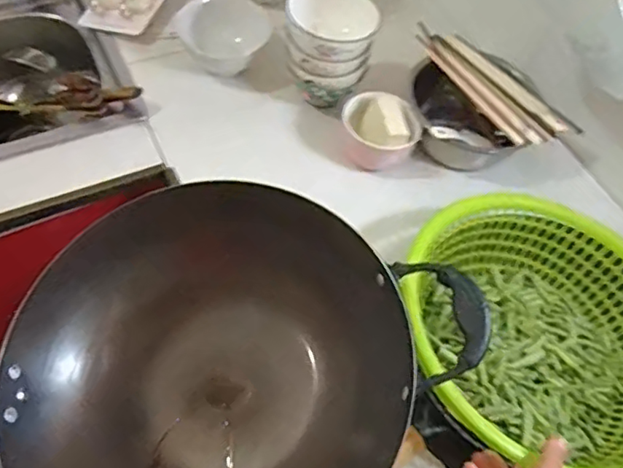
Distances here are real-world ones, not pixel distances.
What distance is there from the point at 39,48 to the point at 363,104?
0.594 m

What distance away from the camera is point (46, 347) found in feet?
1.685

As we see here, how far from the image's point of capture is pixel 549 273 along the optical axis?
790mm

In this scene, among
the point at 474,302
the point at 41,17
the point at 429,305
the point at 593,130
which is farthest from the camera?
the point at 41,17

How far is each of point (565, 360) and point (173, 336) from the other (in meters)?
0.459

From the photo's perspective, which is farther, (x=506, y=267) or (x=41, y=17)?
(x=41, y=17)

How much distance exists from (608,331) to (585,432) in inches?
6.08

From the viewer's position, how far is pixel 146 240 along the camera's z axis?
21.81 inches

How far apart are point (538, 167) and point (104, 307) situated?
25.61 inches

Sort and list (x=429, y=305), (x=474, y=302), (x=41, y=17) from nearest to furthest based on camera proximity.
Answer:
(x=474, y=302), (x=429, y=305), (x=41, y=17)

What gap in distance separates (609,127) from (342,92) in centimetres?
39.7

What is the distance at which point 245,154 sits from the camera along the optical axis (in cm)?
89.8

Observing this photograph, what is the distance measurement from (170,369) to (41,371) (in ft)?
0.382

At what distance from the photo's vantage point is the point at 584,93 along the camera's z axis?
34.71 inches

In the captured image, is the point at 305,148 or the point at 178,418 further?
the point at 305,148

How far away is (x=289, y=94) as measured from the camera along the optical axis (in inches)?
35.86

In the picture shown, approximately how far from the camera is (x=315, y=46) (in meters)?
0.791

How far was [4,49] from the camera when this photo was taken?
0.981 meters

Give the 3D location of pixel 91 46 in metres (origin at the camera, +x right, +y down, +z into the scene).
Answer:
(-0.368, -0.313, 0.963)

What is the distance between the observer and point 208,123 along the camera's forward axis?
0.896m

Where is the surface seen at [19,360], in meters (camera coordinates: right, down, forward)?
(-0.258, 0.112, 0.495)

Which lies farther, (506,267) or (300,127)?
(300,127)

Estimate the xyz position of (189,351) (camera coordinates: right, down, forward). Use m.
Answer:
(-0.121, 0.117, 0.564)
